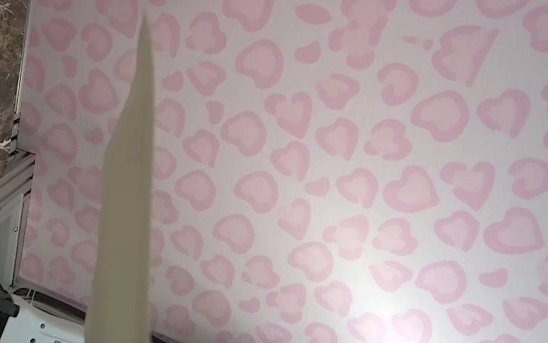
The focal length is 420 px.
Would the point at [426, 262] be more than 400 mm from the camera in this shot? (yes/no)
yes

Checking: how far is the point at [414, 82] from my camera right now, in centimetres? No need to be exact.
Depth: 69 cm.

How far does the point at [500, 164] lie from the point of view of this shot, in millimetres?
The point at [500, 164] sits about 732 mm away.

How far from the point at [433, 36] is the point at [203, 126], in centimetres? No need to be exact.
Straight line: 35 cm.

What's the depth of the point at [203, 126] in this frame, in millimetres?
Close to 702 mm.

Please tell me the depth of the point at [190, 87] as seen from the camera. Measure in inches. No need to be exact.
The point at [190, 87] sits about 27 in away.

